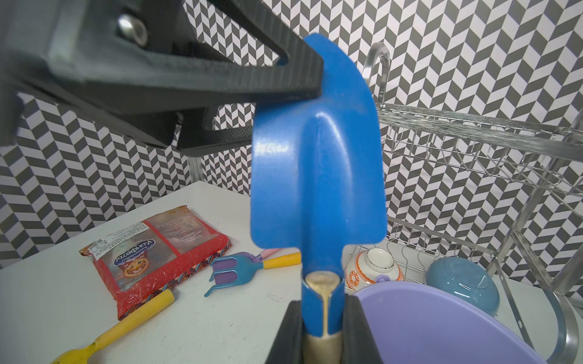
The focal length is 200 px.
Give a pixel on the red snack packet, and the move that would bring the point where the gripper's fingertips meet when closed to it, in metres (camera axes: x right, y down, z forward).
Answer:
(157, 249), offset (-0.313, 0.066, 0.330)

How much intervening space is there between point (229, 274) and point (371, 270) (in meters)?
0.28

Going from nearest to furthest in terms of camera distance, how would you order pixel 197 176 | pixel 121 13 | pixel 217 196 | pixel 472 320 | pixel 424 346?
pixel 121 13 → pixel 472 320 → pixel 424 346 → pixel 217 196 → pixel 197 176

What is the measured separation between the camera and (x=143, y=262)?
396 millimetres

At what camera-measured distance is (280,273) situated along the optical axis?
448 millimetres

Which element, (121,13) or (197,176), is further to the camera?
(197,176)

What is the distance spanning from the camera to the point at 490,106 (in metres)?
0.41

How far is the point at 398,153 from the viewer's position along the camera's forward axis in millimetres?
504

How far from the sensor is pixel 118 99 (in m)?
0.06

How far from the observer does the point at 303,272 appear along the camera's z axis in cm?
7.7

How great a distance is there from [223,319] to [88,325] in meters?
0.21

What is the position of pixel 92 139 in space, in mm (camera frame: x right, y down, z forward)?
(-572, -125, 543)

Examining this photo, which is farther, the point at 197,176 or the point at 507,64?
the point at 197,176

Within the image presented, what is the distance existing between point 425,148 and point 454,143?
2.22 inches

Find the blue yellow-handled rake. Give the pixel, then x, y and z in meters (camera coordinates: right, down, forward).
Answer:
(233, 271), at (-0.151, 0.158, 0.420)

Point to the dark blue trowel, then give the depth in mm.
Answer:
(318, 173), 82 mm

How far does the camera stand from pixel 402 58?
0.43m

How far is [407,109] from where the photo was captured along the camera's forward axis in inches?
16.82

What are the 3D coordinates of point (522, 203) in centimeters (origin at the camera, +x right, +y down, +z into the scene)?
(47.0, 2.6, 44.2)

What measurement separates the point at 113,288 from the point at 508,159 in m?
0.79
